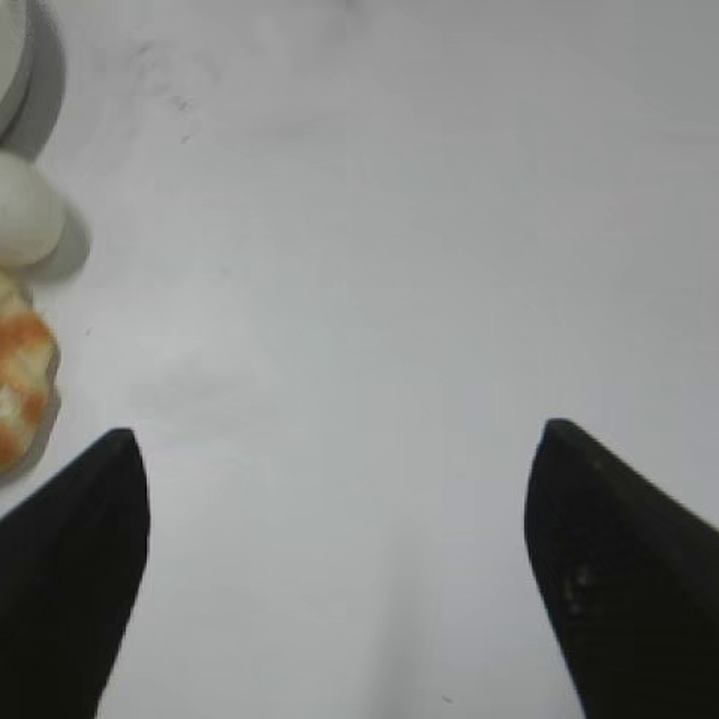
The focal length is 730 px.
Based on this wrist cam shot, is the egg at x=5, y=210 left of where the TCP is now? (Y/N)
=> Y
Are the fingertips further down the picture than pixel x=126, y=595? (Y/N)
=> N
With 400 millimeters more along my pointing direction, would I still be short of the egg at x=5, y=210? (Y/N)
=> N
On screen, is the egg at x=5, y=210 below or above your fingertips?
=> above
